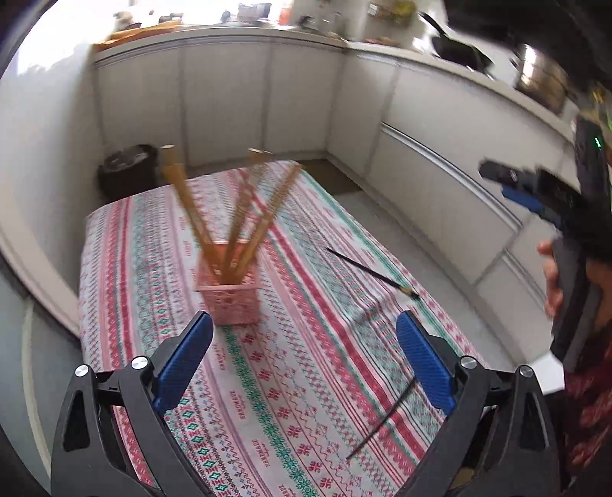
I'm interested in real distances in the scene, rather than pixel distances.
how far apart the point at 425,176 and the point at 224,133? 36.4 inches
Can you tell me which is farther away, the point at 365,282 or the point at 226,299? The point at 365,282
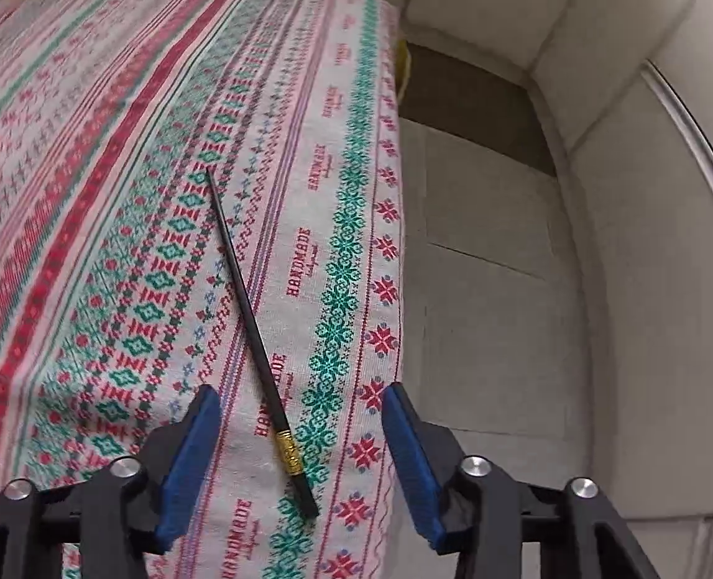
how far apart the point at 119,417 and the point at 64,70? 11.9 inches
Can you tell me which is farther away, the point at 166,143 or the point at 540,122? The point at 540,122
